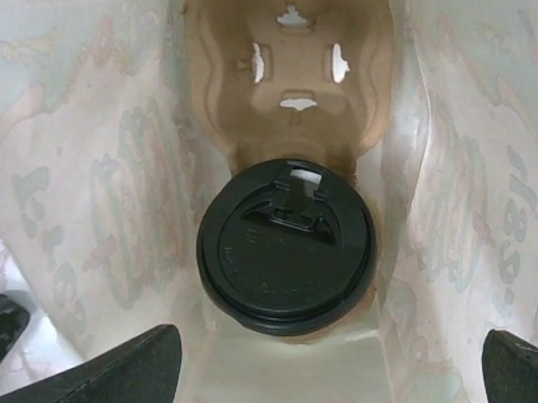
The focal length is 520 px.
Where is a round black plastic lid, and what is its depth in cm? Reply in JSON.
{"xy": [286, 261], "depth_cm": 24.4}
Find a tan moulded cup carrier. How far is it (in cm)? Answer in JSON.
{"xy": [287, 65], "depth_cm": 29.2}
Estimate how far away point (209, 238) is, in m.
0.25
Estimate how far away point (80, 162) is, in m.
0.17
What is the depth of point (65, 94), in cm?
14.9
